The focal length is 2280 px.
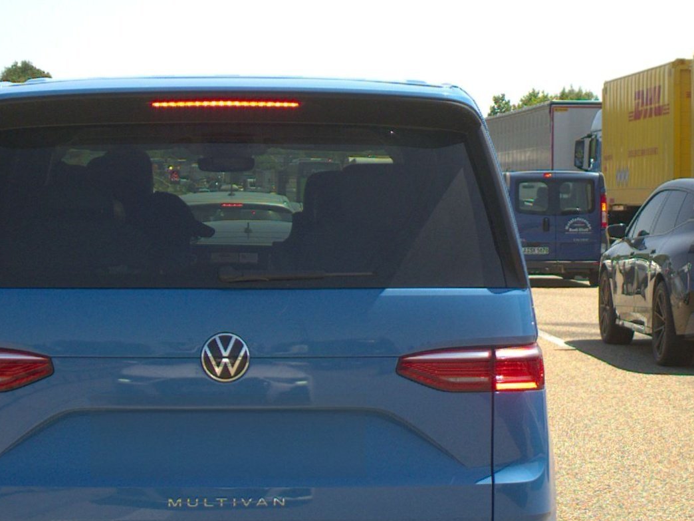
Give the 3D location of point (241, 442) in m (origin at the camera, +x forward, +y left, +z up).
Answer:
(6.09, 0.28, -0.48)

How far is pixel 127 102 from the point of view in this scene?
6084mm

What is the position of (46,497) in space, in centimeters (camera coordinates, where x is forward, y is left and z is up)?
(609, 80, -63)

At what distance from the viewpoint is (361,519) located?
240 inches

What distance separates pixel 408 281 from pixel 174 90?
97cm

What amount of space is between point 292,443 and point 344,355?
279 millimetres

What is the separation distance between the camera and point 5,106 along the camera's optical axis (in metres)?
6.18

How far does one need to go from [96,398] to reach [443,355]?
36.6 inches

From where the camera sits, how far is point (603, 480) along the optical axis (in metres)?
12.4

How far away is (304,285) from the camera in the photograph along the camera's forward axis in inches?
261

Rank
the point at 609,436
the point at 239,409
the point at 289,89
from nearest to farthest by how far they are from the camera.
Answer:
the point at 239,409 < the point at 289,89 < the point at 609,436

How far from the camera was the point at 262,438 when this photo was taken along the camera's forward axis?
6113 millimetres

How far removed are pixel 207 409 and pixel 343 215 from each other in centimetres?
64

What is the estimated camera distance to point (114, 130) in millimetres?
6074

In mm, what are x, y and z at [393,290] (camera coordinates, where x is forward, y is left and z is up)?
(6128, -125, -79)

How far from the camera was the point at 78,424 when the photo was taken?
604 centimetres

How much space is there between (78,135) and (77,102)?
88 mm

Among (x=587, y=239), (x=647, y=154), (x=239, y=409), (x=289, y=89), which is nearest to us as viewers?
(x=239, y=409)

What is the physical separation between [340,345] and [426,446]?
0.37 meters

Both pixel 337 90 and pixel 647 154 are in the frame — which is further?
pixel 647 154

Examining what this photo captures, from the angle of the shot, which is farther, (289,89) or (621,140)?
(621,140)

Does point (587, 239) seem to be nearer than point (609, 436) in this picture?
No

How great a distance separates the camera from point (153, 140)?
20.4 feet
